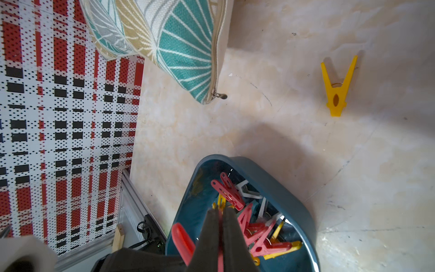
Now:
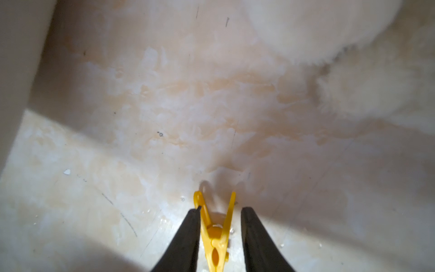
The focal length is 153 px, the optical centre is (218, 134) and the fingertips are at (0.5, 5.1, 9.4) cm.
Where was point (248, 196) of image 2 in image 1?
[369, 60]
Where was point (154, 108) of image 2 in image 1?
[290, 18]
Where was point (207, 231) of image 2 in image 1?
[330, 85]
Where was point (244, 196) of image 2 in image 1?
[364, 61]
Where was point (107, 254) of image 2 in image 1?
[251, 119]
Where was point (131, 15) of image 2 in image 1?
out of view
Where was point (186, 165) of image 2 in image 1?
[313, 50]
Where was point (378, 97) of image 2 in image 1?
out of view
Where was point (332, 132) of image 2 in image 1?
out of view
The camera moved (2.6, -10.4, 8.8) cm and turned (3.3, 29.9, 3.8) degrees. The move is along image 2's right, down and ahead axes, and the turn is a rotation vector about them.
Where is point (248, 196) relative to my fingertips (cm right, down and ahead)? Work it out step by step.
In image 1: (369, 60)
Lens distortion: small, but non-square pixels can throw off triangulation
Depth by eye ≈ 11.1 cm
Right of the camera ≈ 2.2 cm
Down from the camera ≈ 4.2 cm
Offset = (right, down, depth) − fingertips = (2.2, 4.2, 11.1) − (0.5, 5.1, 9.4) = (1.7, -0.9, 1.7) cm
Would closing now pinch that exact spot? no
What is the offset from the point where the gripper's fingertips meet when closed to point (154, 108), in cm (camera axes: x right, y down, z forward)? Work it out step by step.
In image 1: (290, 18)
Lens distortion: small, but non-square pixels can throw off triangulation
Depth by eye ≈ 12.3 cm
Right of the camera ≈ -5.1 cm
Down from the camera ≈ -1.9 cm
Offset = (right, down, depth) − fingertips = (-5.1, -1.9, 12.3) − (0.5, 5.1, 9.4) = (-5.6, -7.0, 2.9) cm
Would closing now pinch that exact spot? no
